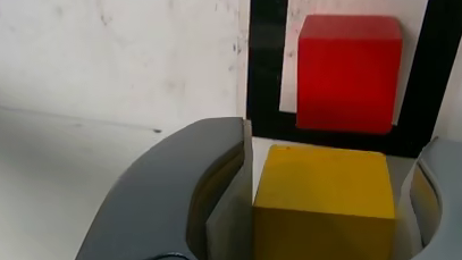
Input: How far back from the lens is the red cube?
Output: 6.8 in
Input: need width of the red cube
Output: 1.5 in
